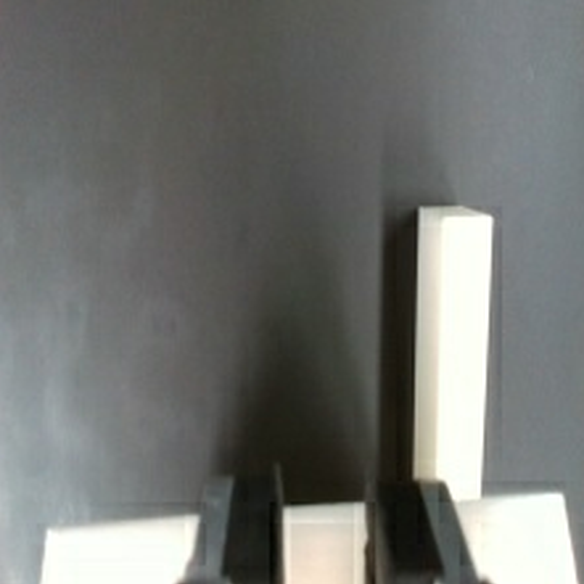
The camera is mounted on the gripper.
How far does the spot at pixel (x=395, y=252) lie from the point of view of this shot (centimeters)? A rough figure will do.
20 cm

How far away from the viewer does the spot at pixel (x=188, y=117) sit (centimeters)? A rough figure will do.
19 cm

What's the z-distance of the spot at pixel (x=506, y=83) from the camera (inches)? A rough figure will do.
8 in

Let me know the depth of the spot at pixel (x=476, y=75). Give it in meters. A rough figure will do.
0.20 m

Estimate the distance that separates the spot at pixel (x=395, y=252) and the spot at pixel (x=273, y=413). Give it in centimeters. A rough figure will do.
8 cm

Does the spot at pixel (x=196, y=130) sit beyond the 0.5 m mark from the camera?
no

